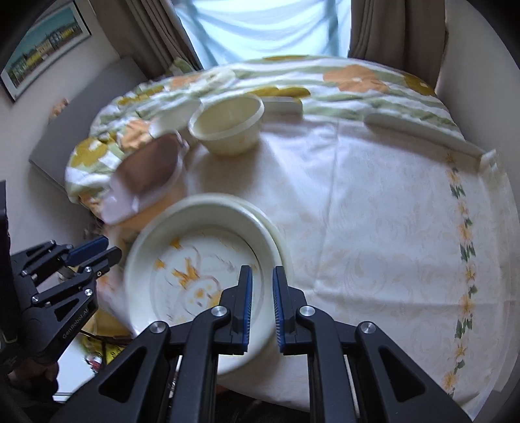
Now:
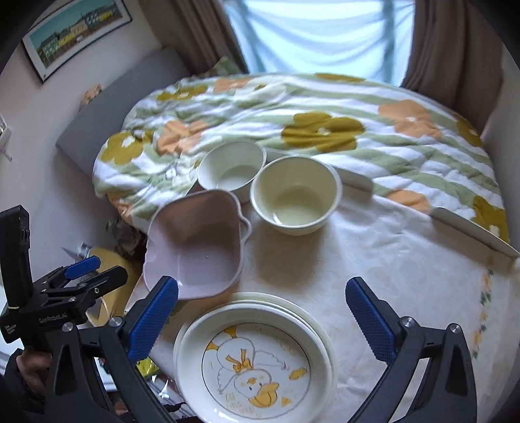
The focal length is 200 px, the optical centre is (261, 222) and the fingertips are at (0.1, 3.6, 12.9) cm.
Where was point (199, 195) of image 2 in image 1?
[150, 144]
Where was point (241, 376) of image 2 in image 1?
[189, 291]
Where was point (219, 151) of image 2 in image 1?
[168, 114]
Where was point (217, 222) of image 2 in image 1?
[166, 165]
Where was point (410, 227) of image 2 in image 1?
[345, 133]
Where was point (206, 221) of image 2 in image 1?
[157, 166]
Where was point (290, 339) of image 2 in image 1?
[233, 236]
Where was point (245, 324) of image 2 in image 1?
[189, 232]
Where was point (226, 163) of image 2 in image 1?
[174, 121]
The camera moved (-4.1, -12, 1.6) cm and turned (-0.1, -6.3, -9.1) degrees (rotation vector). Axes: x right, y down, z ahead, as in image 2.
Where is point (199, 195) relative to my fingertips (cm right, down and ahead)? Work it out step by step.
In image 1: (150, 144)
Lens distortion: too large to triangulate
Estimated depth ≈ 27.5 cm
Right of the camera ≈ -8.8 cm
Down from the camera ≈ -3.8 cm
Offset = (right, down, depth) - fingertips = (-8.8, -3.8, 27.5) - (0.1, 3.6, 12.9) = (-8.9, -7.4, 14.6) cm
Would closing now pinch that exact spot? no
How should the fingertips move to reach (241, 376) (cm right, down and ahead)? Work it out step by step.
In image 1: (189, 291)
Lens distortion: too large to triangulate
Estimated depth ≈ 18.2 cm
Right of the camera ≈ -2.4 cm
Down from the camera ≈ 18.2 cm
Offset = (right, down, depth) - fingertips = (-2.4, 18.2, 18.2) - (0.1, 3.6, 12.9) = (-2.5, 14.6, 5.3) cm
Would closing now pinch that exact spot? no
